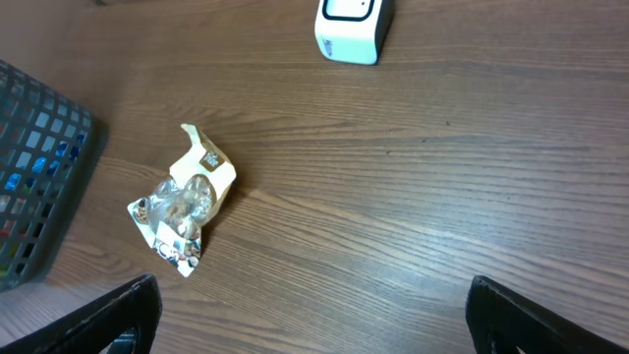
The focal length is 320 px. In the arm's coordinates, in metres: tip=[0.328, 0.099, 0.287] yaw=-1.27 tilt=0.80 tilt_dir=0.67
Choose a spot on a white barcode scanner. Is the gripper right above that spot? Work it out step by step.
White barcode scanner: at (352, 23)
Where the gripper would land: (404, 281)
Error right in the picture ≈ -0.035 m
Error up in the picture ≈ 0.320 m
Picture right, in the arm's axes = (cos(yaw), sin(yaw)) = (cos(-1.27), sin(-1.27)) = (0.296, -0.955)
Picture up, in the arm's axes = (-sin(yaw), cos(yaw)) = (0.955, 0.296)
Move = error right × picture right + error up × picture up = -0.035 × (0.296, -0.955) + 0.320 × (0.955, 0.296) = (0.295, 0.128) m
Target = tip + move = (0.328, 0.099) + (0.295, 0.128) = (0.623, 0.227) m
Distance to move = √(0.295² + 0.128²) = 0.322 m
Lined up (within 0.02 m)? 0.322 ≥ 0.02, so no
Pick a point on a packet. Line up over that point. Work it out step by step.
Packet: at (171, 212)
Where the gripper would land: (404, 281)
Error right in the picture ≈ -0.320 m
Error up in the picture ≈ 0.093 m
Picture right, in the arm's axes = (cos(yaw), sin(yaw)) = (cos(-1.27), sin(-1.27)) = (0.296, -0.955)
Picture up, in the arm's axes = (-sin(yaw), cos(yaw)) = (0.955, 0.296)
Move = error right × picture right + error up × picture up = -0.320 × (0.296, -0.955) + 0.093 × (0.955, 0.296) = (-0.006, 0.333) m
Target = tip + move = (0.328, 0.099) + (-0.006, 0.333) = (0.322, 0.432) m
Distance to move = √((-0.006)² + 0.333²) = 0.333 m
Already lined up (within 0.02 m)? 0.333 ≥ 0.02, so no
